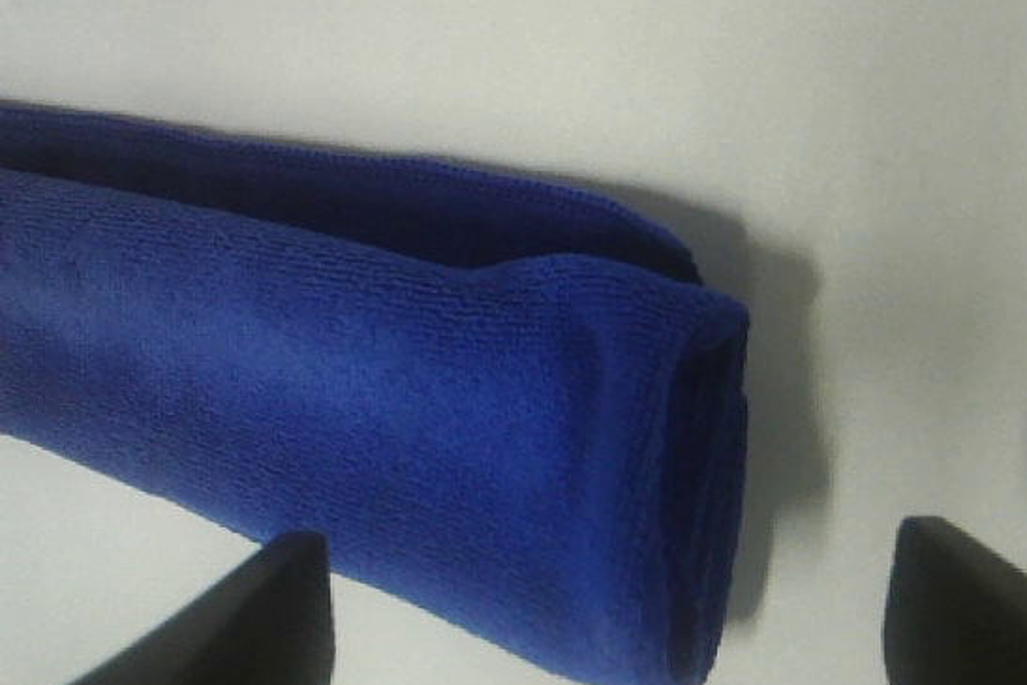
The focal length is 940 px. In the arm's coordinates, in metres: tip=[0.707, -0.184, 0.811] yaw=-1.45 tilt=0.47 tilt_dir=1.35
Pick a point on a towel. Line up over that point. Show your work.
Towel: at (460, 372)
Where the gripper would land: (689, 505)
Offset right in the image ≈ -0.042 m
Offset up in the image ≈ 0.018 m
Image right, in the arm's axes = (cos(yaw), sin(yaw)) = (cos(-1.45), sin(-1.45)) = (0.121, -0.993)
Image up, in the arm's axes = (-sin(yaw), cos(yaw)) = (0.993, 0.121)
Move = offset right × image right + offset up × image up = -0.042 × (0.121, -0.993) + 0.018 × (0.993, 0.121) = (0.013, 0.044) m
Target = tip + move = (0.707, -0.184) + (0.013, 0.044) = (0.720, -0.140) m
Distance to move = √(0.013² + 0.044²) = 0.046 m
Already lined up (within 0.02 m)? 0.046 ≥ 0.02, so no
